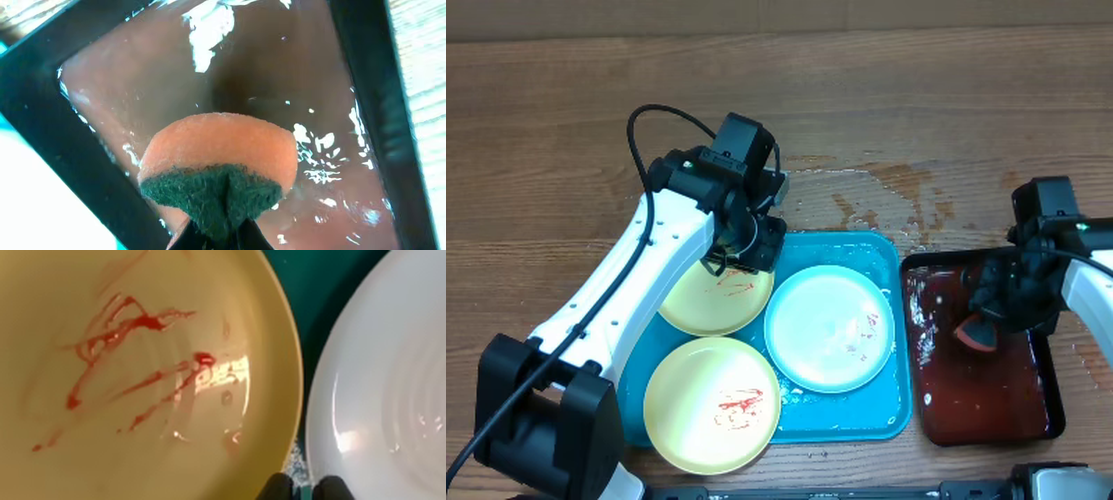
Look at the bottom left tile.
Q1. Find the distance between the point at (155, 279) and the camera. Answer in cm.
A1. 18

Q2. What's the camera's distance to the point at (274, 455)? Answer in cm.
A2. 20

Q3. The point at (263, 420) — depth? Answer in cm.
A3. 20

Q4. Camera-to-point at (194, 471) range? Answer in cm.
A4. 22

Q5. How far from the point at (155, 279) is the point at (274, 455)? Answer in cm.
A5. 8

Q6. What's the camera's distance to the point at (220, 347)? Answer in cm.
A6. 19

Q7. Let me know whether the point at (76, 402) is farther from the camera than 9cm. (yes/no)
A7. Yes

